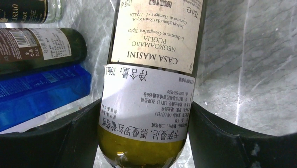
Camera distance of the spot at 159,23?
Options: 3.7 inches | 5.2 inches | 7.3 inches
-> 3.7 inches
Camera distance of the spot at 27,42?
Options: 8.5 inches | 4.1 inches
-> 8.5 inches
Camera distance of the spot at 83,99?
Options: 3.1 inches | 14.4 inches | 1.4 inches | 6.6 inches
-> 14.4 inches
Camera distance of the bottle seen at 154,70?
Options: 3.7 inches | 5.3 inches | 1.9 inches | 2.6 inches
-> 3.7 inches
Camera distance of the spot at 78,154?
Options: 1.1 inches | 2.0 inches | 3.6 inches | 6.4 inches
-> 3.6 inches
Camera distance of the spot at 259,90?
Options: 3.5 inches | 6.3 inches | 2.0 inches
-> 6.3 inches
